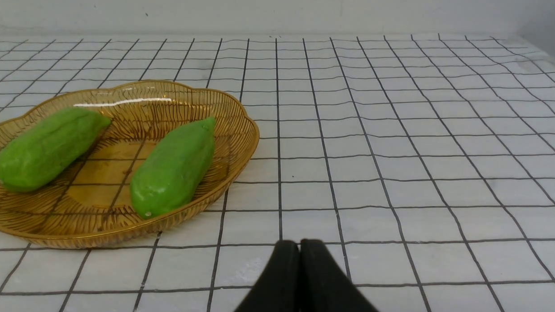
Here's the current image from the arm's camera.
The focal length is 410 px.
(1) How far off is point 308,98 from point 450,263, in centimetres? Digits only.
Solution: 28.8
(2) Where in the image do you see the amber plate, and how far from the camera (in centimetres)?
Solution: 233,117, 42.5 cm
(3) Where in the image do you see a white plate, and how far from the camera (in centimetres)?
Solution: no white plate in view
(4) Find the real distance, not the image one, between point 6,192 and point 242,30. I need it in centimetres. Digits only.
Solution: 49.0
